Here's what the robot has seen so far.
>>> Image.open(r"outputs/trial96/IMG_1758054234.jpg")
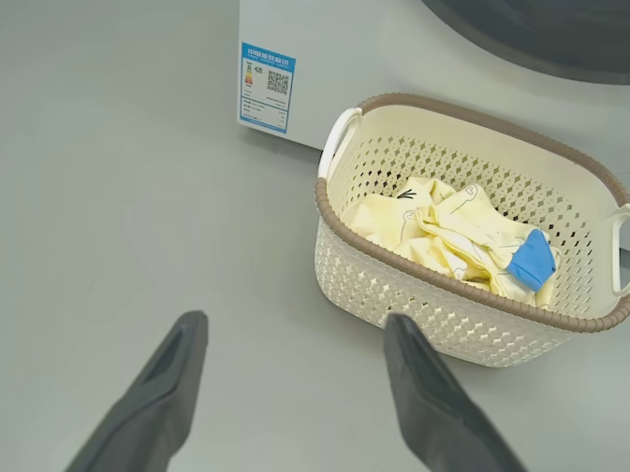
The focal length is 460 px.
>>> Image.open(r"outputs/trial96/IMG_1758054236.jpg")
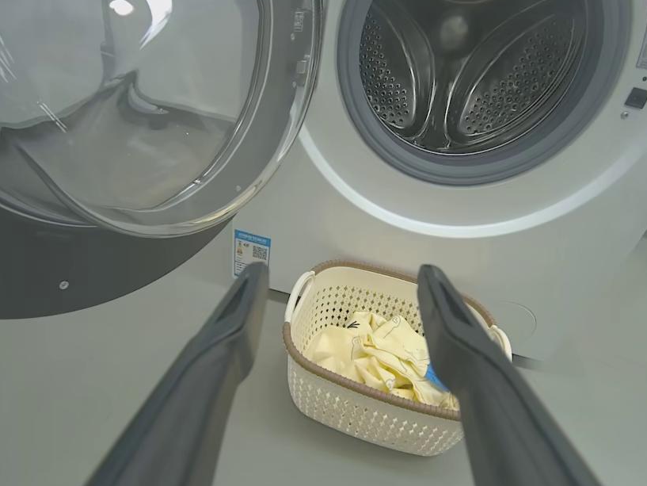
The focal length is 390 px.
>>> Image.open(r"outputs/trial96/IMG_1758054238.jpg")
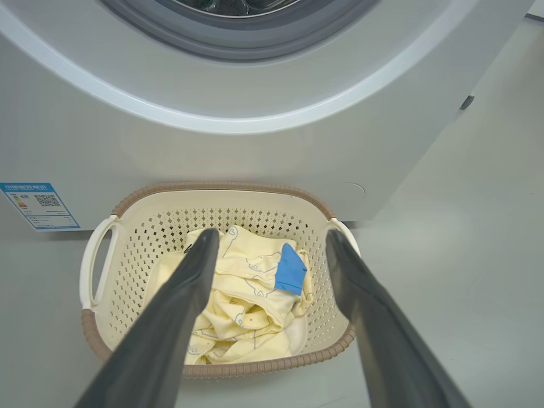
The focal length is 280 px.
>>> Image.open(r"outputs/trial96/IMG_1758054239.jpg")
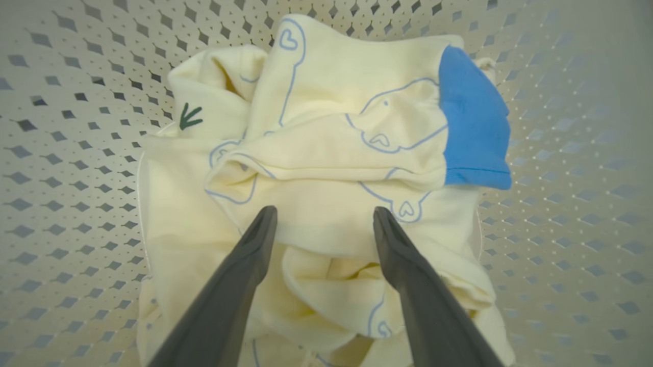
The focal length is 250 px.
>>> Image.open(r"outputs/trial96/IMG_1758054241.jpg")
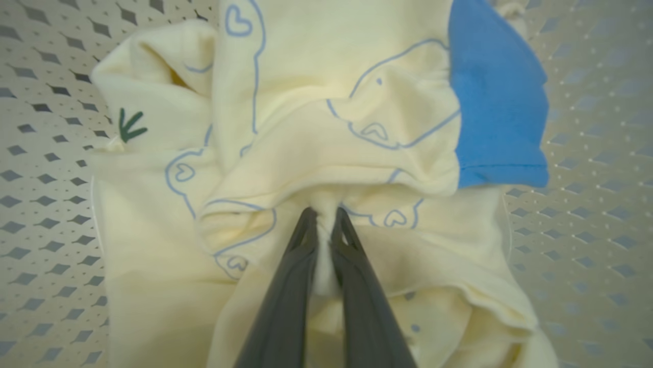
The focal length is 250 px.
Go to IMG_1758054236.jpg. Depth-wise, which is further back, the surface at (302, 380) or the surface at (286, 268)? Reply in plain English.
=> The surface at (286, 268) is the farther one.
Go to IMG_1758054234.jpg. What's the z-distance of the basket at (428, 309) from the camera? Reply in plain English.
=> The depth is 40.2 centimeters.
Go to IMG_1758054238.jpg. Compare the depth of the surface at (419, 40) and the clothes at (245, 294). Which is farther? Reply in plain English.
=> It would be the clothes at (245, 294).
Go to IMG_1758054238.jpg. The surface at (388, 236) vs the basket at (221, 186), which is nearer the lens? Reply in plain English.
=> I'd say the basket at (221, 186).
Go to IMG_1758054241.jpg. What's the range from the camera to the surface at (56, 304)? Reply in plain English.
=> About 10.9 centimeters from the camera.
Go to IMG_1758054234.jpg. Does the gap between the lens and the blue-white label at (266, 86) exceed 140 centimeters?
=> No.
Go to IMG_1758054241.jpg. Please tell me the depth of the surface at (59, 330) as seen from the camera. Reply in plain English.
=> The depth is 10.6 centimeters.
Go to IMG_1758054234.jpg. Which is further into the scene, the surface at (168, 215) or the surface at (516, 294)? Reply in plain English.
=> The surface at (168, 215) is farther.
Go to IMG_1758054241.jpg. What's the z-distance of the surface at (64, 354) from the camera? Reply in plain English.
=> That's 10.2 centimeters.
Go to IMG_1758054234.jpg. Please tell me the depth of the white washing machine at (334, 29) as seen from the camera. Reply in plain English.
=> Depth: 48.1 centimeters.
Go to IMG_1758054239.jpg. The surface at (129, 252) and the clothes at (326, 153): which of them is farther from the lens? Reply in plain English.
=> The surface at (129, 252) is deeper.
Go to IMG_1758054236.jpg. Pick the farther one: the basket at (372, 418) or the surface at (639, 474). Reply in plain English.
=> Farther: the surface at (639, 474)
